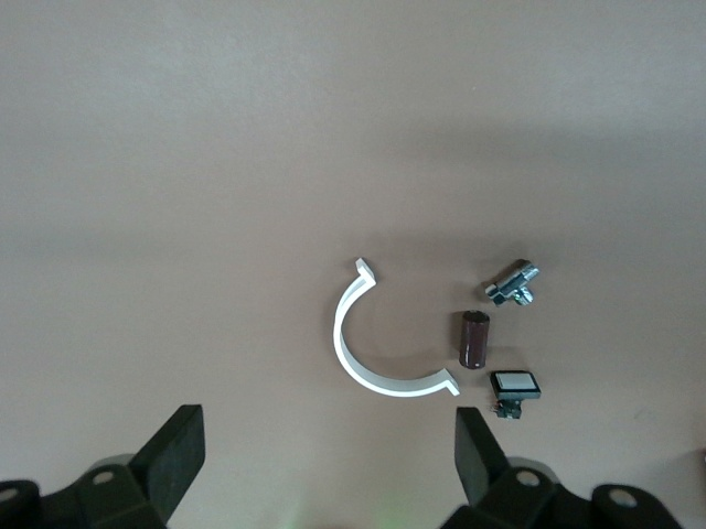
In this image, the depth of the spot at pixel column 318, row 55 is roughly 395 millimeters.
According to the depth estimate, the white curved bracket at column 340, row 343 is 483 millimeters from the camera.
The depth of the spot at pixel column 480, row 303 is 484 millimeters.
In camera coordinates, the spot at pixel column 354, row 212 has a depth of 448 millimeters.
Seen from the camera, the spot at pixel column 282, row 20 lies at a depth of 385 millimeters.
